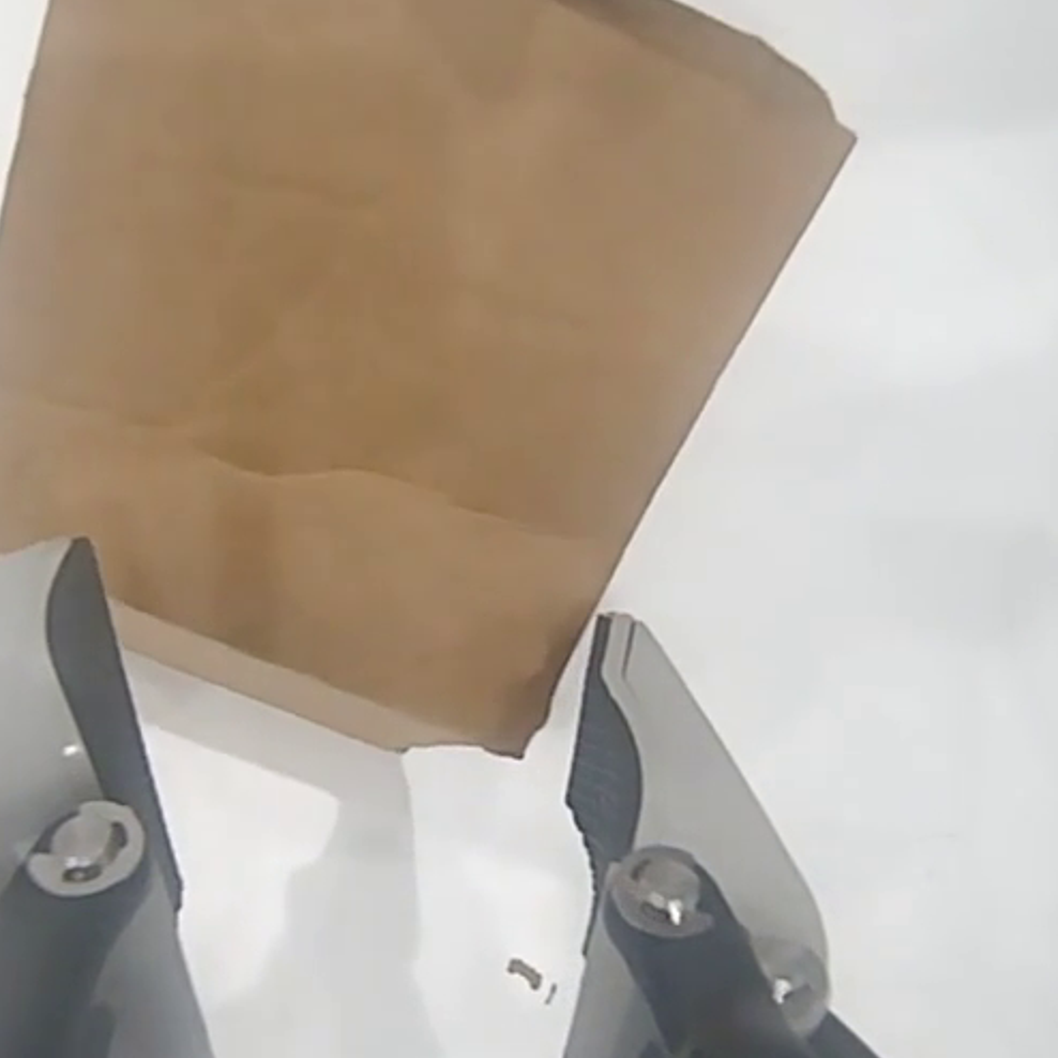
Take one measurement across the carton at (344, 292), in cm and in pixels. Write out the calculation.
Physical size ≈ 8.2 cm
Edge pixels: (18, 135), (676, 453)
Size in the image = √((676 - 18)² + (453 - 135)²) = 731 px
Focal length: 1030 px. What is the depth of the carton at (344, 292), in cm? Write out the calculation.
Depth = focal length · physical size / size in the image = 1030 · 8.2 / 731 = 11.6 cm
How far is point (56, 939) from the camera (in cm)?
8.0
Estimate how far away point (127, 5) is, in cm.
10.1
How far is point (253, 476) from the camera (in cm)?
12.1
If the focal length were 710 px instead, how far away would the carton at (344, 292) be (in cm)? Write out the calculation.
Depth = focal length · physical size / size in the image = 710 · 8.2 / 731 = 8.0 cm
